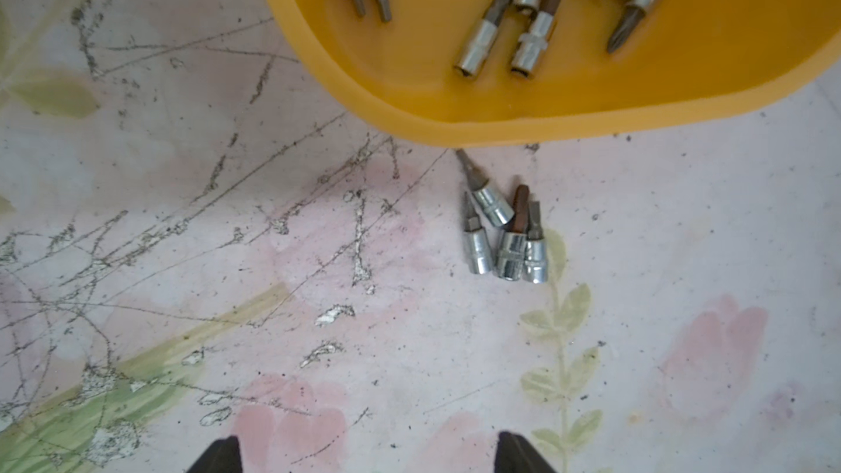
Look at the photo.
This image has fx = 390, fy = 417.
Where do I need to move, side to side and up and down, to be pointing at the yellow storage box at pixel (362, 96)? Use mm.
=> left: 1 millimetre, then up: 74 millimetres
what's the forward distance to the yellow storage box at pixel (362, 96) from the fingertips along the approach axis
Use mm.
=> 33 millimetres
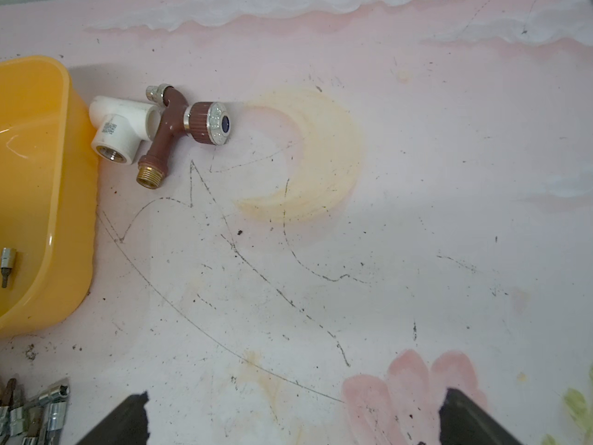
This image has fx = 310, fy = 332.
Where do I need to move, side to side and up and down, to be pointing at the white pipe fitting at pixel (126, 119)? Use mm.
=> left: 162 millimetres, then up: 43 millimetres
what's the forward distance to the white pipe fitting at pixel (126, 119) from the fingertips along the approach axis
Use mm.
=> 253 millimetres
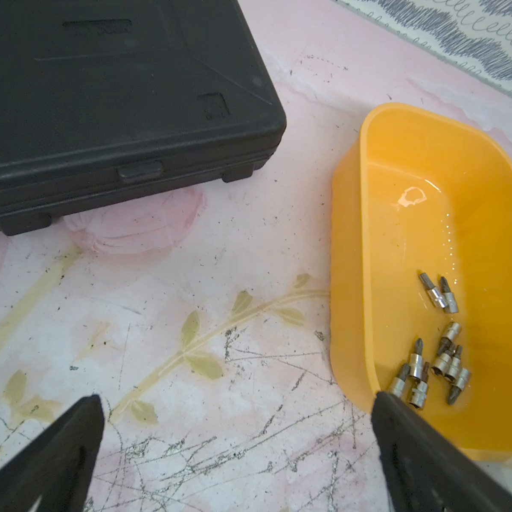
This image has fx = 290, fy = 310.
Where do I need to move, side to side and up and down, to be pointing at the black case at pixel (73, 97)? Use mm.
=> left: 100 millimetres, then up: 86 millimetres
what's the forward distance to the black case from the fingertips along the approach axis
Use mm.
=> 133 millimetres
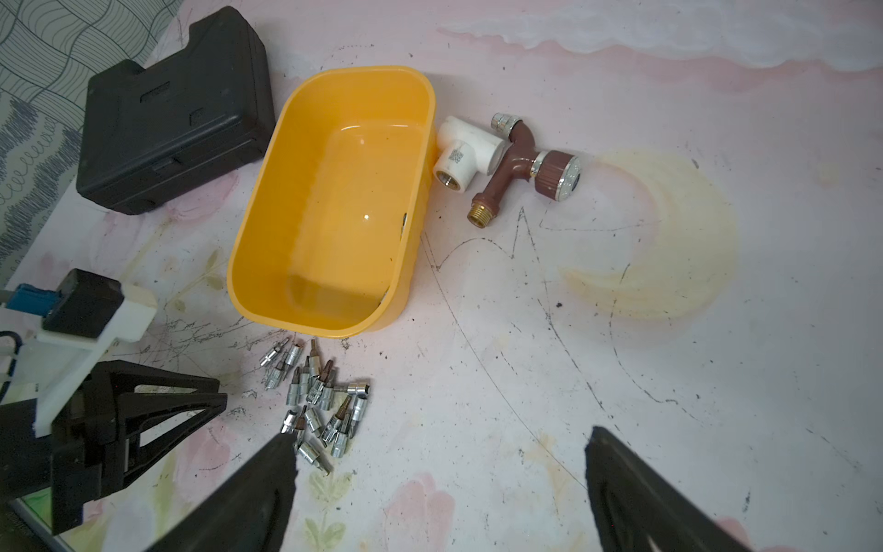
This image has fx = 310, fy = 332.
Where do I need to move, side to side and up and down, to be pointing at the white pipe fitting? Use mm.
=> right: 25 millimetres, then up: 49 millimetres
what's the forward distance to the brown tap from the fingertips along the approach axis
Use mm.
=> 240 millimetres
